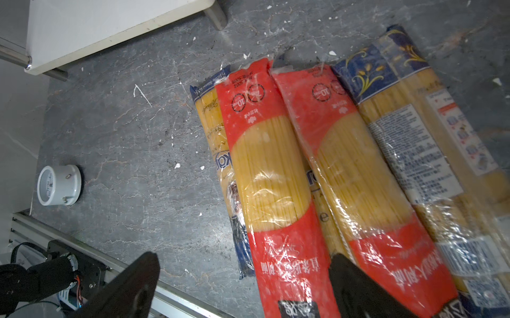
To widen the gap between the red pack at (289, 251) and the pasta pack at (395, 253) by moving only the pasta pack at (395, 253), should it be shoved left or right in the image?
right
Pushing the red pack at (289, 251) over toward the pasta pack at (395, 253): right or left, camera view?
right
